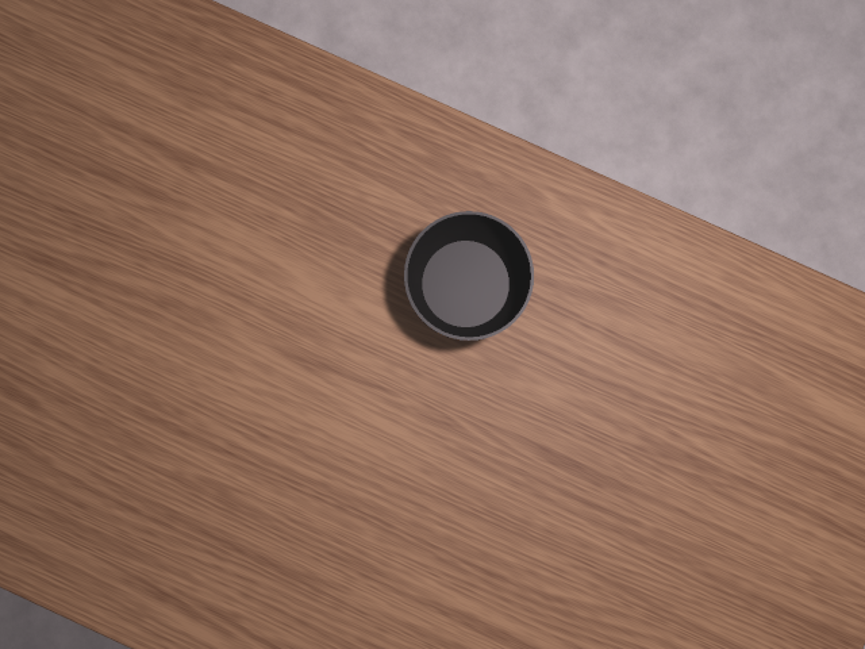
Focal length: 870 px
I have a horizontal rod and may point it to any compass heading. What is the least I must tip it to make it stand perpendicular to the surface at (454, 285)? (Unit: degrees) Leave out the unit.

90

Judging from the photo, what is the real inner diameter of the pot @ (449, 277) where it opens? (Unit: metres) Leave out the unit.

0.124

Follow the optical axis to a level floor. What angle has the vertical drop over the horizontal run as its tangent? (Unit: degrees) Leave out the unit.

86

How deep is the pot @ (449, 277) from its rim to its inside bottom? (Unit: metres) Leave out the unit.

0.076

